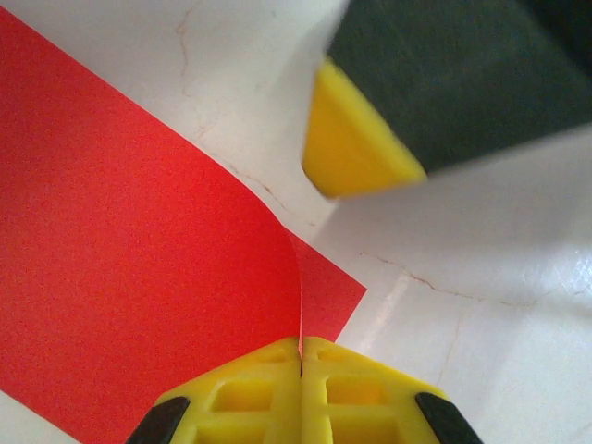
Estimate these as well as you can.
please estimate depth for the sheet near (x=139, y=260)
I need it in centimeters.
Close to 13.3 cm.
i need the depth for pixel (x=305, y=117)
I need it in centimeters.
Close to 15.8 cm.
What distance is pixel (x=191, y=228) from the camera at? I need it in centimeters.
About 13.9 cm.
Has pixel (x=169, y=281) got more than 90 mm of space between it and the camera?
Yes
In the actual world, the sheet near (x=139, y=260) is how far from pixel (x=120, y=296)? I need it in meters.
About 0.014 m, straight-line.
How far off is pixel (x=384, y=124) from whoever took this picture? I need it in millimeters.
About 78 mm.
